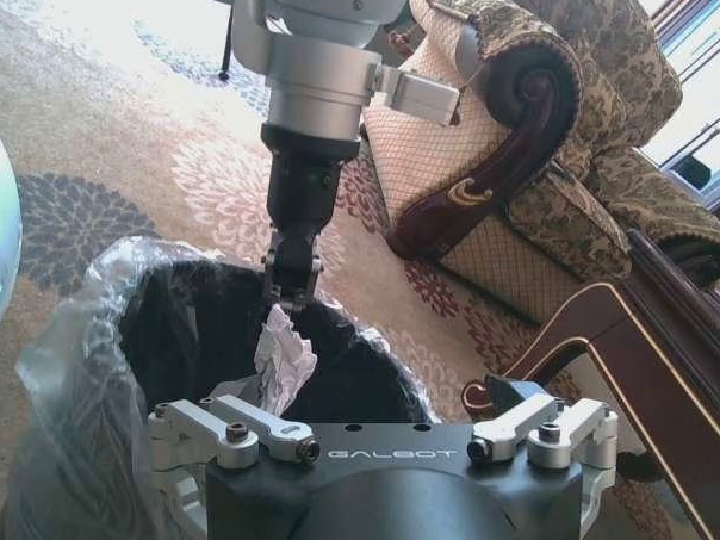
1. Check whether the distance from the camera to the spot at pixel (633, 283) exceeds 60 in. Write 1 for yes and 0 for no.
0
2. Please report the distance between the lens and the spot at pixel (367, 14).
10 in
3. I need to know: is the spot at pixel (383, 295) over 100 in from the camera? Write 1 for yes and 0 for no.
0
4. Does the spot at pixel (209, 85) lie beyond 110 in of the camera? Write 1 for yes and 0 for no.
0
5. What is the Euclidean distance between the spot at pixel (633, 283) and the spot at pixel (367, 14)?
32 in
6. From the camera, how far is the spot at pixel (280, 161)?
12 in
